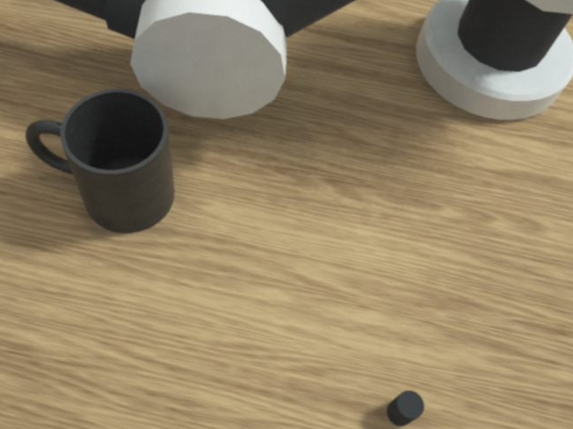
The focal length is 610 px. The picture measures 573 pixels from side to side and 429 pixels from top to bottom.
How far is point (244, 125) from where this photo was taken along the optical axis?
1.732ft

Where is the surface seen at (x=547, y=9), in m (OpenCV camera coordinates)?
(0.196, -0.155, 0.457)

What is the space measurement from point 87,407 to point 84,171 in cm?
15.7

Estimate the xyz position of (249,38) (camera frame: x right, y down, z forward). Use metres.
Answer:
(-0.025, -0.116, 0.394)

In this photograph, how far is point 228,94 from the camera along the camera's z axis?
445mm

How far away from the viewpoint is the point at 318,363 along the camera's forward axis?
17.10 inches

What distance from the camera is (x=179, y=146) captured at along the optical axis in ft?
1.675

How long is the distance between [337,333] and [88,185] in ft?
0.678

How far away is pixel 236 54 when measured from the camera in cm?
40.8

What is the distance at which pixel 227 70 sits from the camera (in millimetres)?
422

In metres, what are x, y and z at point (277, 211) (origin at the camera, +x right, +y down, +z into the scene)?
(-0.008, -0.002, 0.490)

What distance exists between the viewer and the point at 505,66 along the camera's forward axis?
1.762 ft

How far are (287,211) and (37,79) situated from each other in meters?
0.254

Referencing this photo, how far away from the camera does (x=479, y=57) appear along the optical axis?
54.1cm

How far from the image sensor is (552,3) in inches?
17.82

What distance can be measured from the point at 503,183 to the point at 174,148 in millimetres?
283
